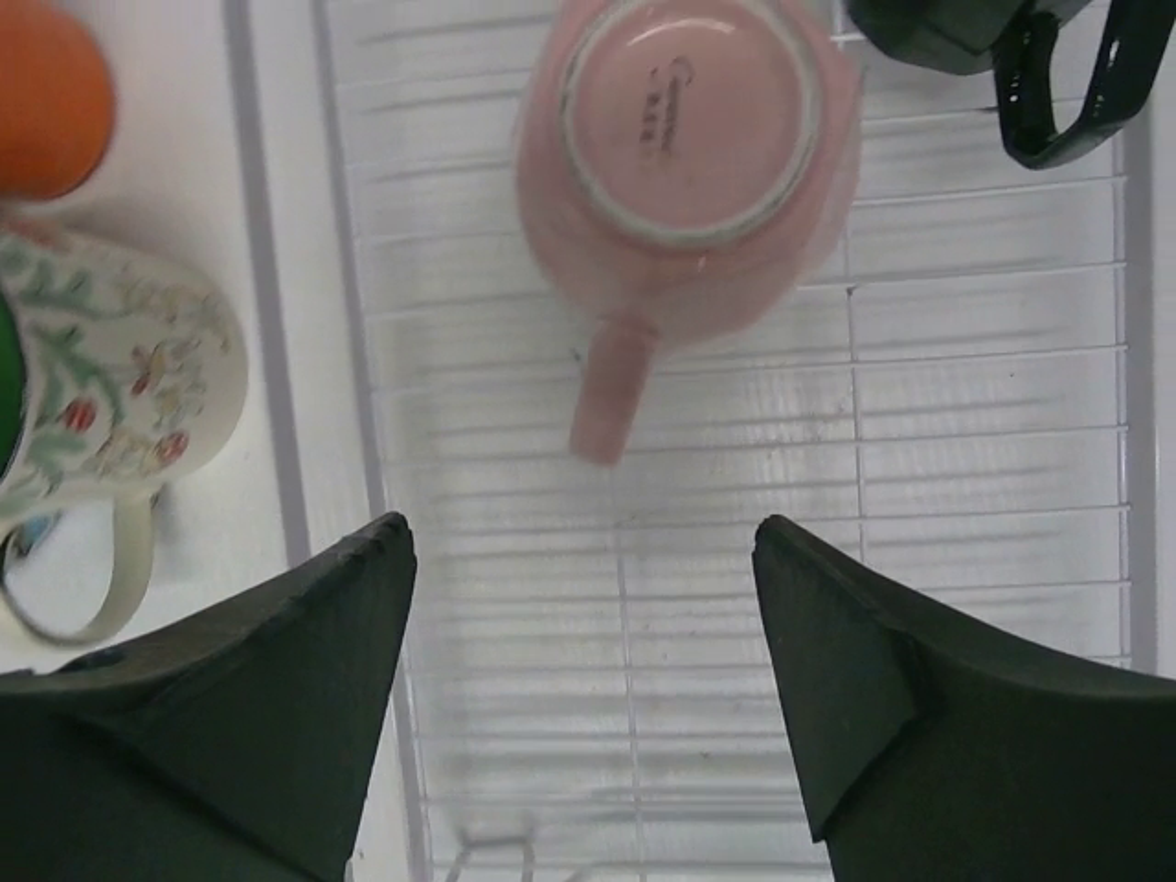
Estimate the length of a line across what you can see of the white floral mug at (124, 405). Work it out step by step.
Physical size: about 14.1 cm
Edges: (124, 248), (124, 623)
Size in the image = 623 - 248 = 375 px
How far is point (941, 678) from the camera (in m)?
0.073
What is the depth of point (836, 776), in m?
0.103
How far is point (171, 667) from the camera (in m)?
0.071
